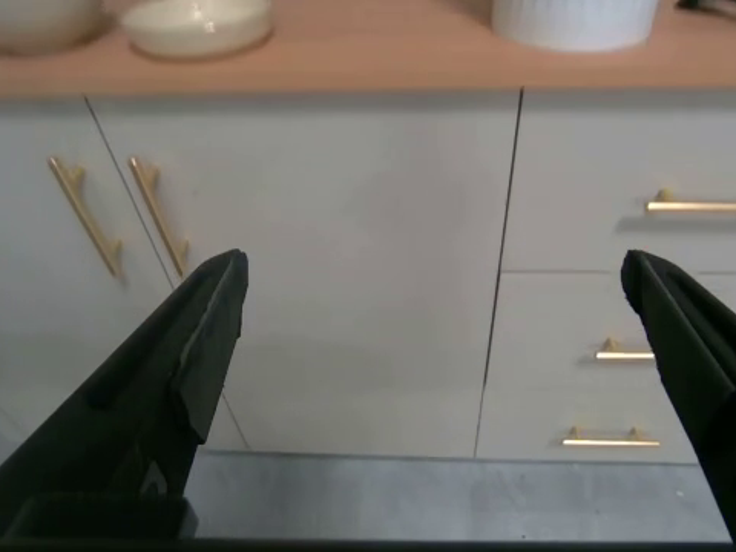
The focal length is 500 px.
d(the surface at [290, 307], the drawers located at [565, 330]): 32.9 centimetres
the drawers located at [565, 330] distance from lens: 58.6 centimetres
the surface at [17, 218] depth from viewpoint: 52.8 centimetres
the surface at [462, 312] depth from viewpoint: 57.6 centimetres
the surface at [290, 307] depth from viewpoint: 59.1 centimetres
